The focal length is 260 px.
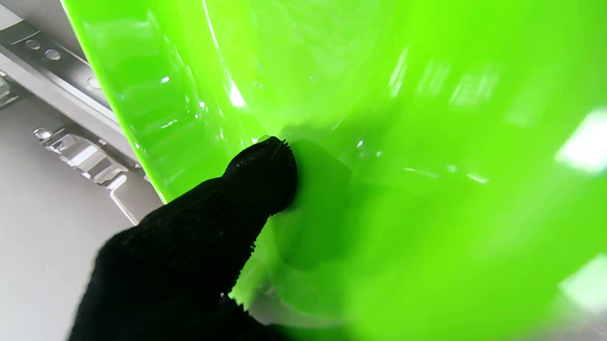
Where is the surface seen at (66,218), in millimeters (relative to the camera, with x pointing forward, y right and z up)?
(349, -314, -50)

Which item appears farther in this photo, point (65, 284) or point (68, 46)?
point (68, 46)

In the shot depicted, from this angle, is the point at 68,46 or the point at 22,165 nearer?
the point at 22,165

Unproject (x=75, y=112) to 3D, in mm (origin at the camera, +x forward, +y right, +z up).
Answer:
(404, -349, 108)

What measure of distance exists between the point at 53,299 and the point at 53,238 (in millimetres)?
77

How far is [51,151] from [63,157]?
0.065ft

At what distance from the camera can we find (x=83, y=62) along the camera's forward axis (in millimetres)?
443

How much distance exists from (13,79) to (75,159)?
0.603 ft

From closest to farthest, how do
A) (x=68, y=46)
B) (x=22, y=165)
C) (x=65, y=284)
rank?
(x=65, y=284) → (x=22, y=165) → (x=68, y=46)

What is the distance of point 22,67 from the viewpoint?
0.415 m

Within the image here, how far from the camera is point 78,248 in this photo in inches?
13.31

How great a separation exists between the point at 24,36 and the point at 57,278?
0.426 m

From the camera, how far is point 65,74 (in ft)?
1.402

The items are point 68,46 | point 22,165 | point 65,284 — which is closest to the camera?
point 65,284

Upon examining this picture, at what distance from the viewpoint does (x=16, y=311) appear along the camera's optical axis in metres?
0.299

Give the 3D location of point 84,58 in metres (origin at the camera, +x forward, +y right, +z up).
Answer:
(0.437, -0.362, 0.209)

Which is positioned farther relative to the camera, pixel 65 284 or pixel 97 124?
pixel 97 124

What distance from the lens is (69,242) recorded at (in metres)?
0.339

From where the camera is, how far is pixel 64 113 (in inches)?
15.80

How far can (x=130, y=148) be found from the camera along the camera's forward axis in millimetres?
404

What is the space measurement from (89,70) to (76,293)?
0.361 metres

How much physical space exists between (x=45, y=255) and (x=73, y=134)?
0.599ft

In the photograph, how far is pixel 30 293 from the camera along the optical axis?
30.8cm
